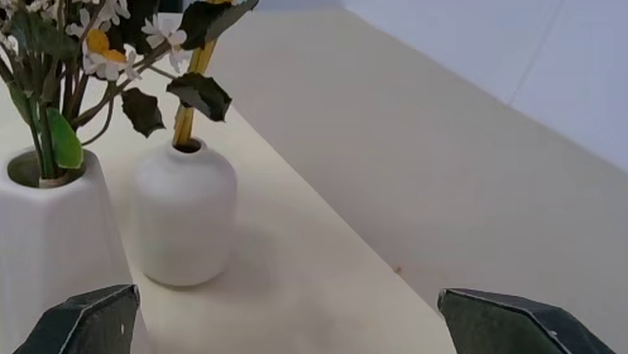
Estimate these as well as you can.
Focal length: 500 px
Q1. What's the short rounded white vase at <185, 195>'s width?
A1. 67 millimetres

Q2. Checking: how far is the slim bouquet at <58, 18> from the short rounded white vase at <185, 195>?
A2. 156 millimetres

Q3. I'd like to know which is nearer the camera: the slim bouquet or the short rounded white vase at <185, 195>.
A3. the slim bouquet

